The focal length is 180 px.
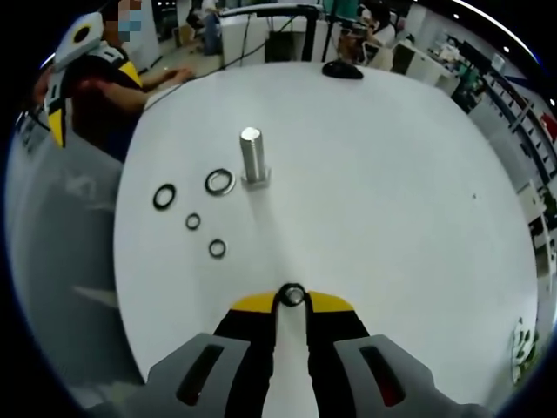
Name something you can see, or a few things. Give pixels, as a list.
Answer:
- small bolt (291, 295)

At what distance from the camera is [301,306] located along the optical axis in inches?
5.80

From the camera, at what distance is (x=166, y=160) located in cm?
21.1

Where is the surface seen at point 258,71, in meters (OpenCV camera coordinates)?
(-0.058, -0.320, 0.330)

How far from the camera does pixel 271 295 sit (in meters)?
0.099

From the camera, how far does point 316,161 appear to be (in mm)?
216

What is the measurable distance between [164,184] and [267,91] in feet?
0.794

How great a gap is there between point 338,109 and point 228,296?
315mm

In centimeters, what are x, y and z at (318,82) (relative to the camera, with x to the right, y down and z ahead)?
(7.3, -27.5, 31.7)

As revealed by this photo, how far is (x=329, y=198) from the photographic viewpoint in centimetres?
19.5

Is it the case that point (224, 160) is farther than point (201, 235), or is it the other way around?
point (224, 160)

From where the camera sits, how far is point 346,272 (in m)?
0.162

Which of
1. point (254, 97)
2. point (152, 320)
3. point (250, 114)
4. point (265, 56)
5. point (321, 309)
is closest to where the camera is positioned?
point (321, 309)

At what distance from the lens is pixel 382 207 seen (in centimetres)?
19.4

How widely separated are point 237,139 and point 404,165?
243 millimetres

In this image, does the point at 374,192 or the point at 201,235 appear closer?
the point at 201,235

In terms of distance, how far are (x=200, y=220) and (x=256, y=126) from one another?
152 millimetres

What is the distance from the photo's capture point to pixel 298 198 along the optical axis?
19.3 centimetres
